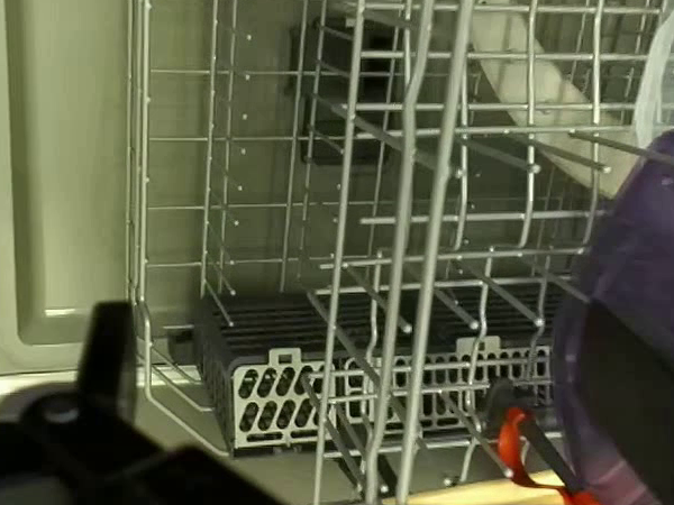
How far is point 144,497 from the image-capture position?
0.088 meters

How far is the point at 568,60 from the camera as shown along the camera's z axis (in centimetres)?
49.4

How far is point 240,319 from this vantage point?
0.742 m

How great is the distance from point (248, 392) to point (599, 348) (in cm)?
53.0

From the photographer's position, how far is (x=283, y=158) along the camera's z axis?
820 mm

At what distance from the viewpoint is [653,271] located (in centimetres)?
41.6

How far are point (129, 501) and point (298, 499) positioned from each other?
592 millimetres

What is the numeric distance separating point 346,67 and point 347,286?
0.225 meters

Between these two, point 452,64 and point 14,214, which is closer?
point 452,64

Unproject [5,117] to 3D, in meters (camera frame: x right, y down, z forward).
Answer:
(-0.295, -0.121, 0.700)

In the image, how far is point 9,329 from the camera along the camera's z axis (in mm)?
774

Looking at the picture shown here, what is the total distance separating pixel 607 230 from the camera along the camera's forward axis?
0.457m

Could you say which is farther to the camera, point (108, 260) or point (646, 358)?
point (108, 260)

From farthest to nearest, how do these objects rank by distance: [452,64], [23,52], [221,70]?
[221,70] > [23,52] > [452,64]

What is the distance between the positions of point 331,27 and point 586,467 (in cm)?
47.7

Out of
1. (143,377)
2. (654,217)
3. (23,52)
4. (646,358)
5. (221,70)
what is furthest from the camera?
(143,377)

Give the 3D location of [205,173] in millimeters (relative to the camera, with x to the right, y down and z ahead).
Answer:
(-129, -78, 796)

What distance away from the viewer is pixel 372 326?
75.4 centimetres

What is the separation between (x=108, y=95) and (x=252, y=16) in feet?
0.498

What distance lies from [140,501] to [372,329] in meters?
0.666

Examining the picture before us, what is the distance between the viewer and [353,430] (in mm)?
705

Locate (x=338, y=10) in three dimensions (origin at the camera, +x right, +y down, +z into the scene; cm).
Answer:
(0.0, -22.6, 78.1)

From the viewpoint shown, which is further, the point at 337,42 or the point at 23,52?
the point at 337,42
